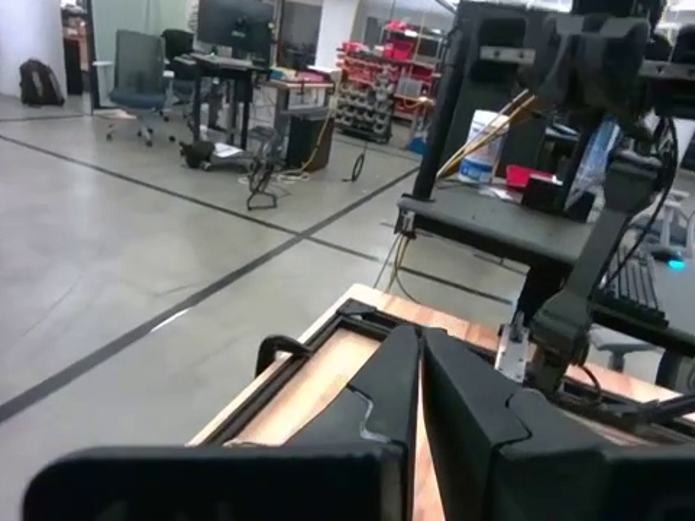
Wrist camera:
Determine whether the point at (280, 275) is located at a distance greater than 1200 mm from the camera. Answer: Yes
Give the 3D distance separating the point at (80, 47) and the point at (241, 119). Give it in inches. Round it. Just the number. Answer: 87
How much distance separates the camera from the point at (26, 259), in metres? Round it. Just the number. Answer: 2.51
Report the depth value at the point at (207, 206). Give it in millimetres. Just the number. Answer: 3520
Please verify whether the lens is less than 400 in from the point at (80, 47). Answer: Yes
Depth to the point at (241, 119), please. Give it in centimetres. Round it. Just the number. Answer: 434
